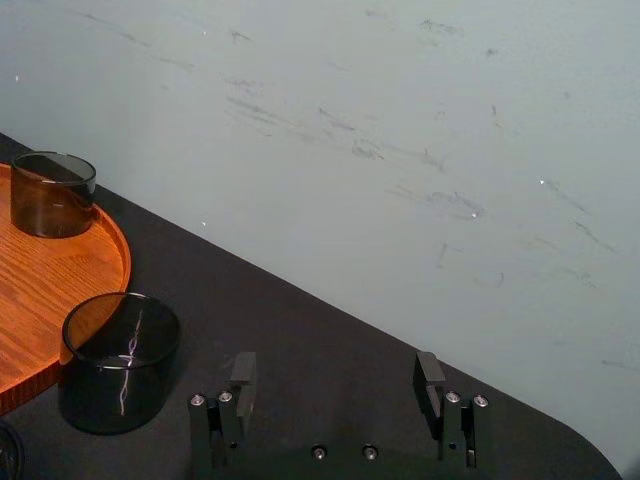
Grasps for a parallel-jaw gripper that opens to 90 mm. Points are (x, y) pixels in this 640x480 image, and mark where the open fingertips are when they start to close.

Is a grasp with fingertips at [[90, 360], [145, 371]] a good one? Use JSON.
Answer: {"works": false, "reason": "too_narrow"}

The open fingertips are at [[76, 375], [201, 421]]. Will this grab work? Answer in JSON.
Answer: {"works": false, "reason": "finger_hits_object"}

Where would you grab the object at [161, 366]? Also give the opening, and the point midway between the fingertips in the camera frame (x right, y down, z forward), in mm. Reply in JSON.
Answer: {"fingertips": [[38, 360], [190, 363]], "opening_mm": 86, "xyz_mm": [-127, 73, 246]}

